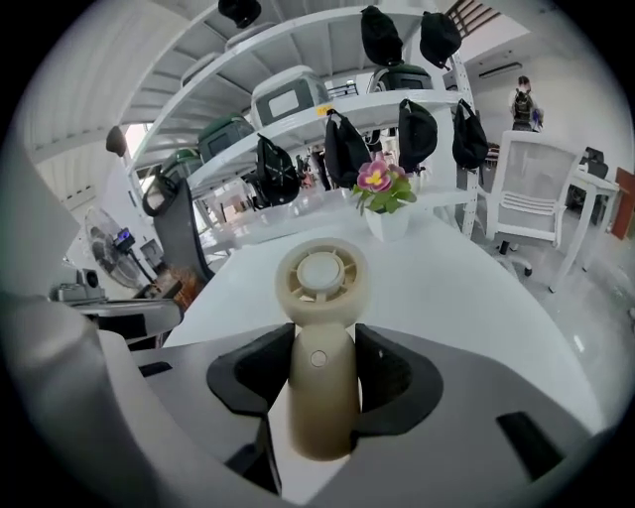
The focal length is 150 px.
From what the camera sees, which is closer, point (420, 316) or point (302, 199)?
point (420, 316)

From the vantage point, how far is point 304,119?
16.42 inches

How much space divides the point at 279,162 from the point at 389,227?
43.8 cm

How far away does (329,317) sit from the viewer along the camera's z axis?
0.089 metres

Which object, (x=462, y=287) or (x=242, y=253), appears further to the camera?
(x=242, y=253)

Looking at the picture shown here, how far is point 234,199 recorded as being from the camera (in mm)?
2125

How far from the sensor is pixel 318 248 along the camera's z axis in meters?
0.114

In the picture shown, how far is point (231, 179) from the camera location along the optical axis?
1.079 m

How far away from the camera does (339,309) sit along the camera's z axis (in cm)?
8.8

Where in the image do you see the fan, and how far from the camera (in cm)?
(320,331), 8.5 cm

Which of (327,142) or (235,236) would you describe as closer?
(327,142)

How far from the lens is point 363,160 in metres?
0.441

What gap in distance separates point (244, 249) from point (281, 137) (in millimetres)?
455

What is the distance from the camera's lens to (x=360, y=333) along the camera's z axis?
83 millimetres

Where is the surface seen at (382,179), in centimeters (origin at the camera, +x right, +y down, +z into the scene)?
(9.7, -12.4, 22.6)

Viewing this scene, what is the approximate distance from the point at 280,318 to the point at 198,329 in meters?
0.187

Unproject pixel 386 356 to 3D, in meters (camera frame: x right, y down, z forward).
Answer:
(0.030, 0.050, 0.061)

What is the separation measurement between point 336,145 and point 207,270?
708 mm
